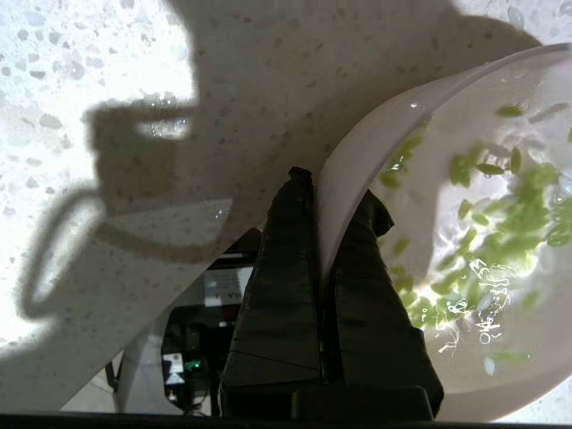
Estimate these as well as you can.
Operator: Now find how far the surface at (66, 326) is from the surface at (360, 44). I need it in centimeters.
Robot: approximately 15.6 cm
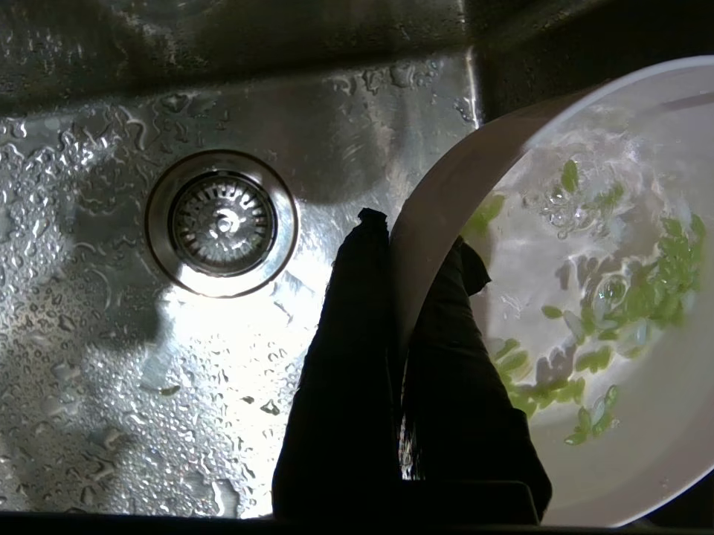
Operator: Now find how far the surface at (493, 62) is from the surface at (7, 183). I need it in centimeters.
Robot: approximately 36.0 cm
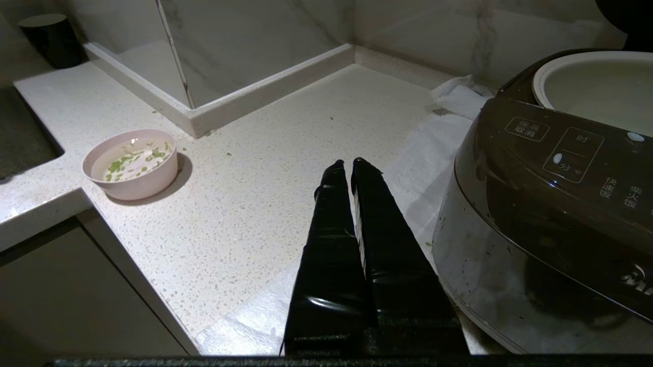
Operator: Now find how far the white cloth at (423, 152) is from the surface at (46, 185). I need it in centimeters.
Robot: approximately 55.7 cm
